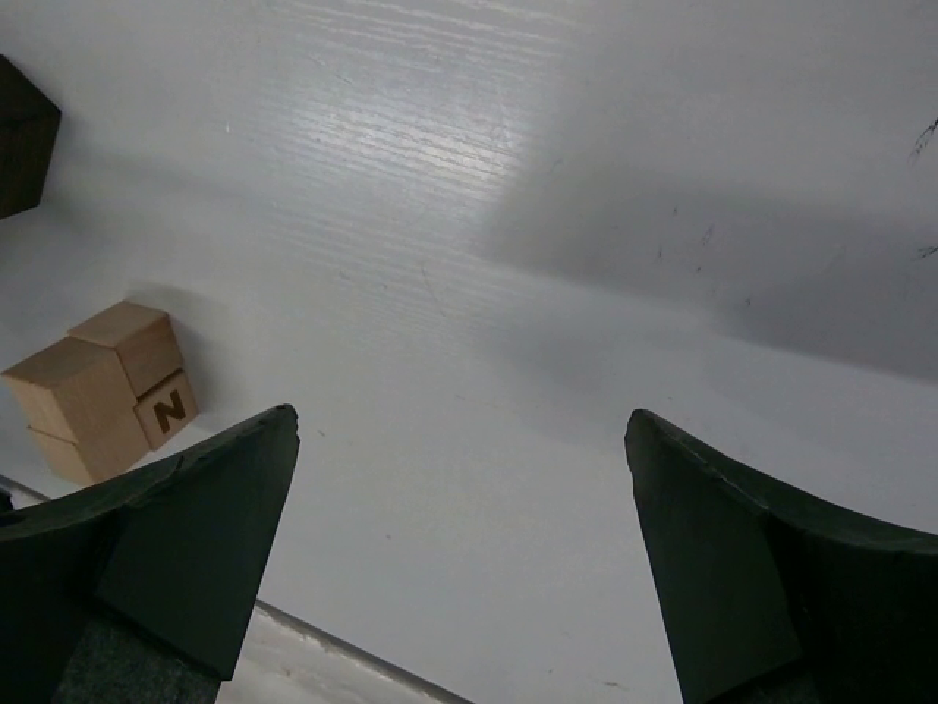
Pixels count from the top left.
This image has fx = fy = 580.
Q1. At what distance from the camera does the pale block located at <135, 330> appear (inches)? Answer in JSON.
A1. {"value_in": 9.9}

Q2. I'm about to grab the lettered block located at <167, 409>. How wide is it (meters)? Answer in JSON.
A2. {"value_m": 0.028}

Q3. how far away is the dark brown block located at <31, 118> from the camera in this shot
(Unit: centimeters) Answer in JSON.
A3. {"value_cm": 21.4}

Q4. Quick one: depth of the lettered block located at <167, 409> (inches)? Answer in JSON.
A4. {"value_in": 11.0}

